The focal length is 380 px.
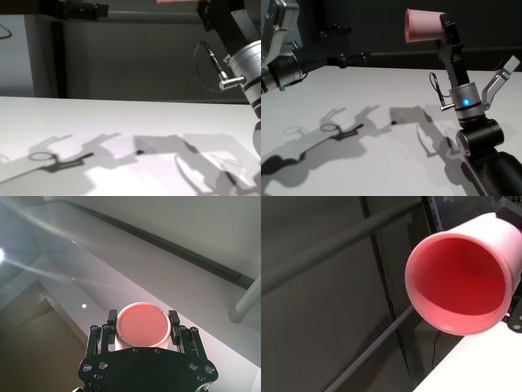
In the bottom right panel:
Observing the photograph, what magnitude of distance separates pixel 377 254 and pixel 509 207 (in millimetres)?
1268

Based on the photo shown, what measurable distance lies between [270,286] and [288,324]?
0.343 meters

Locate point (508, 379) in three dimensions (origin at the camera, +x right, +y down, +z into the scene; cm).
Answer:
(19.9, 14.7, 65.4)

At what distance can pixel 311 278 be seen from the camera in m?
1.190

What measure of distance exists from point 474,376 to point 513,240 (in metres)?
0.474

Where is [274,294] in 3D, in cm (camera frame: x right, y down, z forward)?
(-33.5, 0.2, 105.4)

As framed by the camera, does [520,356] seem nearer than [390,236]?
Yes

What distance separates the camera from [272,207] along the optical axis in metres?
1.065

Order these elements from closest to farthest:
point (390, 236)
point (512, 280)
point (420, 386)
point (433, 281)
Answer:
point (512, 280), point (433, 281), point (420, 386), point (390, 236)

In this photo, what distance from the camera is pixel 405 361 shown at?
5.749 ft

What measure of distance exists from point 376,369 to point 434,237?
134.3 centimetres

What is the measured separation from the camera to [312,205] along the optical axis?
3.982ft

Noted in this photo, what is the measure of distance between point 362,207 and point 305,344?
0.601m

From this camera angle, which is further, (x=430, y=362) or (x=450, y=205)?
(x=430, y=362)

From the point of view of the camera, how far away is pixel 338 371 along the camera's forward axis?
1.299 m

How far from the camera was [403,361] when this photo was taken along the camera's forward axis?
5.700 ft

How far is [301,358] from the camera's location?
113.9cm

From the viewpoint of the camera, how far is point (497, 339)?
0.788 meters

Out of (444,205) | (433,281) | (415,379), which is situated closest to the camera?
(433,281)

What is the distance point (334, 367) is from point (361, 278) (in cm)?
35.8

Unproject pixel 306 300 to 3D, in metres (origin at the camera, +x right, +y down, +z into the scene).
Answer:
(-0.269, 0.021, 1.167)

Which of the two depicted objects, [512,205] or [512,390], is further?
[512,390]

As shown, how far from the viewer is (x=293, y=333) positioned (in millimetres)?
1109
